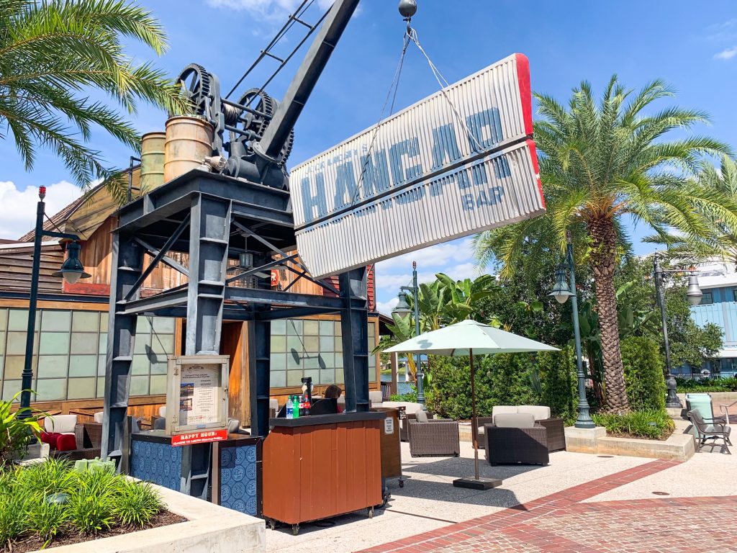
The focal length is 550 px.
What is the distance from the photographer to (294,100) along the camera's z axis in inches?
352

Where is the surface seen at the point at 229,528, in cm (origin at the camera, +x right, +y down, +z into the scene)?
(-112, 203, 439)

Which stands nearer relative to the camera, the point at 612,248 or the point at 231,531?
the point at 231,531

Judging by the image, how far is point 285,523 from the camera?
6.68 metres

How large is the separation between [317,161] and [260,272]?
3537 mm

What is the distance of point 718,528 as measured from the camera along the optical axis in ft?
21.6

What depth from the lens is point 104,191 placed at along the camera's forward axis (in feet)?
55.6

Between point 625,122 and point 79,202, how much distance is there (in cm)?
1634

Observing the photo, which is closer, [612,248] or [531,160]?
[531,160]

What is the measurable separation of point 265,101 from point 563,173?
9.10 metres

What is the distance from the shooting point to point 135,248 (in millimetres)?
10008

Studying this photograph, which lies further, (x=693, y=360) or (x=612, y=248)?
(x=693, y=360)

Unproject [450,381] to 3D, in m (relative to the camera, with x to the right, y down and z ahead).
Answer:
(2.74, 3.51, 18.14)

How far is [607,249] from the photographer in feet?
51.0

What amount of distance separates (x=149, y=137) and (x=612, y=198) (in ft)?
39.5

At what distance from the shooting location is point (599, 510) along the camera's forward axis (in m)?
7.48

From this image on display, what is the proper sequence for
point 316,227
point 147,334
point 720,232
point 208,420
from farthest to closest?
point 720,232 → point 147,334 → point 316,227 → point 208,420

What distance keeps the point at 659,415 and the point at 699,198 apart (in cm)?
574

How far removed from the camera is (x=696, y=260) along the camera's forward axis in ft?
100

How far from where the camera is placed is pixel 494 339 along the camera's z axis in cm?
911

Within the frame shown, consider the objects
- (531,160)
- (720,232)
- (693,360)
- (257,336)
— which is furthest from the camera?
(693,360)

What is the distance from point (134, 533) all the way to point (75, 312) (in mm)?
13343

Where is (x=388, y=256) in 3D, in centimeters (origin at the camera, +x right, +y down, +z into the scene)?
(25, -25, 694)
